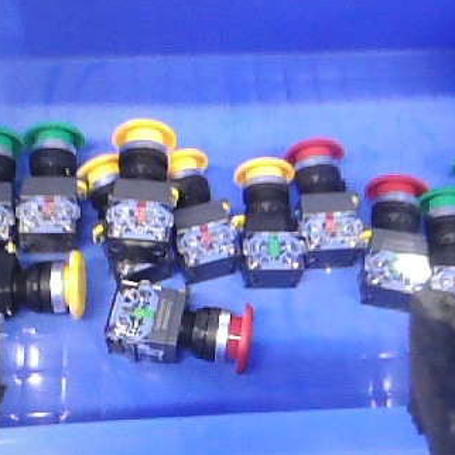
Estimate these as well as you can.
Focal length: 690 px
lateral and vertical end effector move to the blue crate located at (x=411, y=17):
Right: 15.7cm, up: 0.8cm.
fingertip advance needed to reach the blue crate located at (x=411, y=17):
40.4cm.
